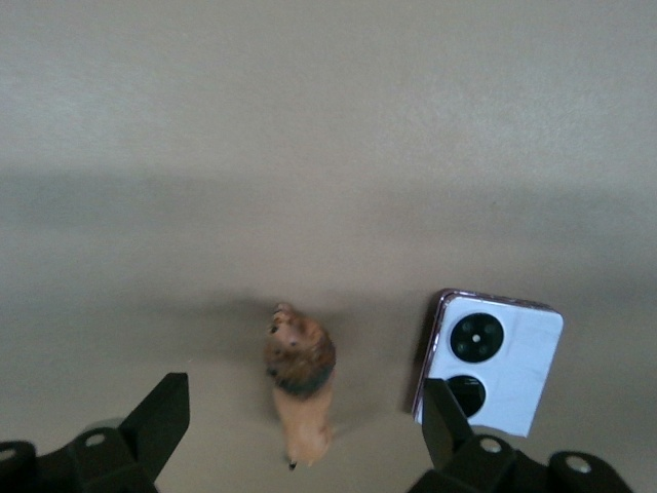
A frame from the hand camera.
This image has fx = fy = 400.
Is the fingertip distance to the lion statue @ x=301, y=381 shorter than 3 centimetres? Yes or no?
Answer: yes
